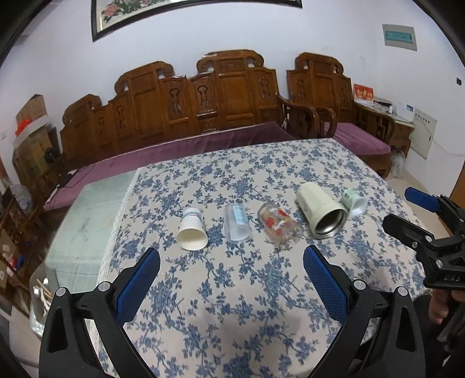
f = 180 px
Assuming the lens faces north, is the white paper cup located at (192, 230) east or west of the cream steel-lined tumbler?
West.
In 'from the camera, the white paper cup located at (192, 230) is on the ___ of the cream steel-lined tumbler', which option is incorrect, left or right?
Right.
